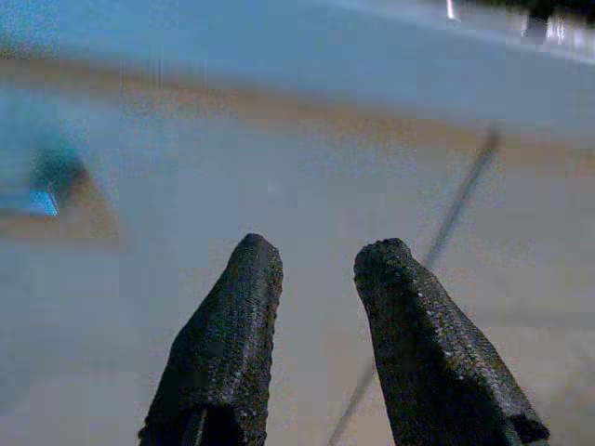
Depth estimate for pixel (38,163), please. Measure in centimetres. Depth: 16.4 cm.
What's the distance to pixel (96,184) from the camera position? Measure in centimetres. 17.3 cm.
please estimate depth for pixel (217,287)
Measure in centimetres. It's roughly 7.7 cm from the lens.
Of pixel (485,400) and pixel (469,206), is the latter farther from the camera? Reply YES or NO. YES
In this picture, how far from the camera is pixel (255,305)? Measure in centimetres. That's 7.2 cm.
